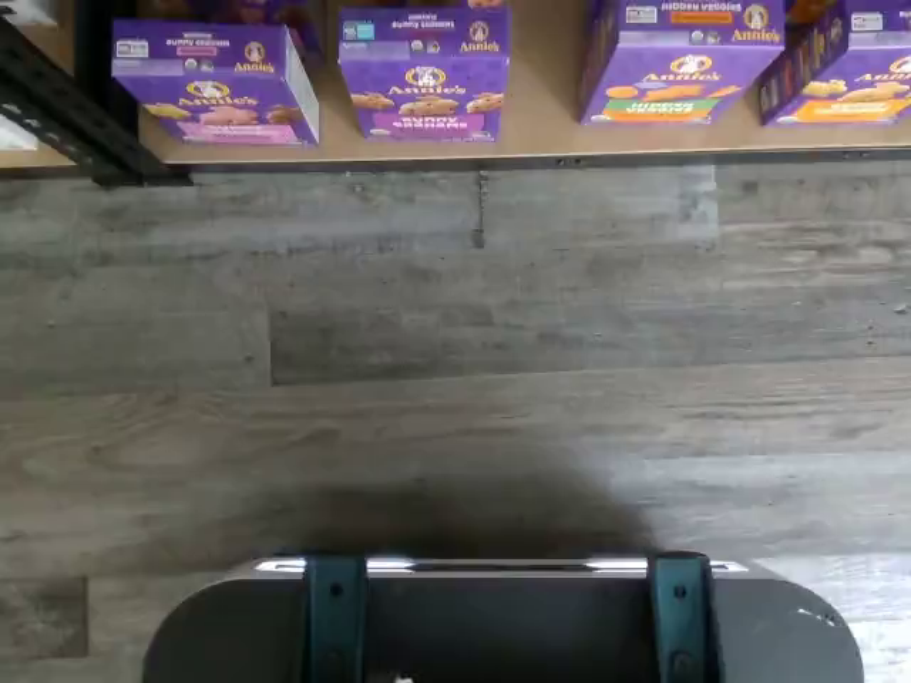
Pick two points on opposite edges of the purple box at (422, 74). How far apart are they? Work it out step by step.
Physical span ~ 13.6 cm
Opposite edges: (345, 74), (507, 74)
Span in pixels = 507 - 345 = 162 px
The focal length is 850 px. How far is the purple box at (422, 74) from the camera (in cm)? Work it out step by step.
Distance = focal length * physical span / span in pixels = 850 * 13.6 / 162 = 71.4 cm
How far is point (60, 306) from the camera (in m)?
0.94
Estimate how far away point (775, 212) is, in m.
0.96
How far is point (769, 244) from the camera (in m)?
0.96
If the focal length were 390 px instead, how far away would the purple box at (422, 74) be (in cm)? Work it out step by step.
Distance = focal length * physical span / span in pixels = 390 * 13.6 / 162 = 32.7 cm
